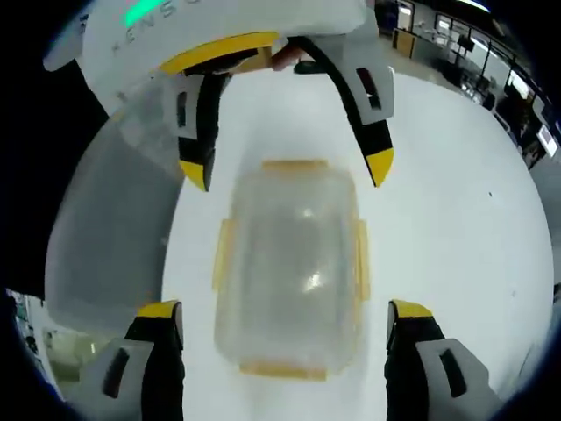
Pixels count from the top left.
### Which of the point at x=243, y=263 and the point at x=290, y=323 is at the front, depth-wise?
point at x=290, y=323

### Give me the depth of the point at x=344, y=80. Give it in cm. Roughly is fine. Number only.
7

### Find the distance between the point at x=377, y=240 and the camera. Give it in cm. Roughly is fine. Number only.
20

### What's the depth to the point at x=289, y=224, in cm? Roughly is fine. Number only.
22

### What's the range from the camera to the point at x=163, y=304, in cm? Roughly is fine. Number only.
9

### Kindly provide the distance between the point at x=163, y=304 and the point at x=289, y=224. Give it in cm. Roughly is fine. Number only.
16

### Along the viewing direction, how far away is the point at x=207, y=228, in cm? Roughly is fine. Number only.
23

